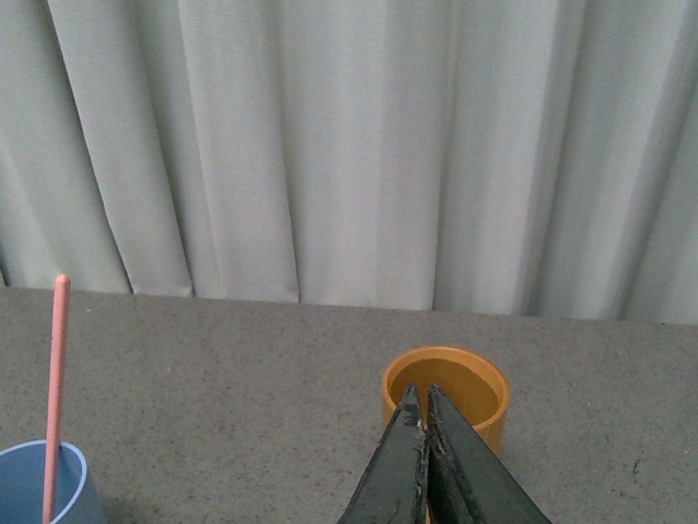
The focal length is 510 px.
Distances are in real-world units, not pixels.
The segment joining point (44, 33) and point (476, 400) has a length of 21.8 in.
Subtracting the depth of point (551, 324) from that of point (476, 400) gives -9.5 in.
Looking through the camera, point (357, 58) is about 20.2 in away.
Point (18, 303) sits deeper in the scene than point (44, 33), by 5.2 in.
